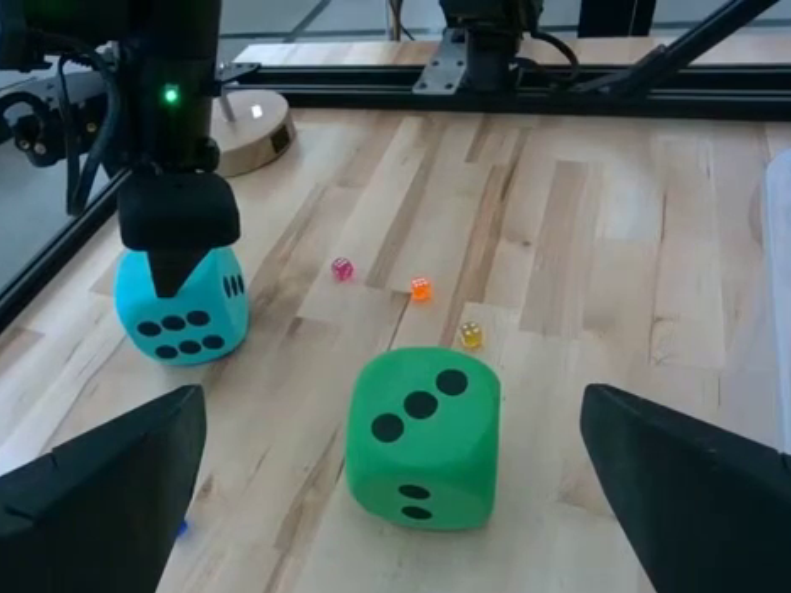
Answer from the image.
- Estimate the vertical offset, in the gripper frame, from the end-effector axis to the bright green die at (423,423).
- 9.4cm down
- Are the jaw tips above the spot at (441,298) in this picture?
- nope
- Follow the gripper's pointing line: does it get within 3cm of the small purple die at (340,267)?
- nope
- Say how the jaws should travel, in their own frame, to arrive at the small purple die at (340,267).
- 1.8cm left / 7.3cm down / 36.2cm forward
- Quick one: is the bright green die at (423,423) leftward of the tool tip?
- nope
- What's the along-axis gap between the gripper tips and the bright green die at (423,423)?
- 14.6cm
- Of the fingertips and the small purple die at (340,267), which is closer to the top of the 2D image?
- the small purple die at (340,267)
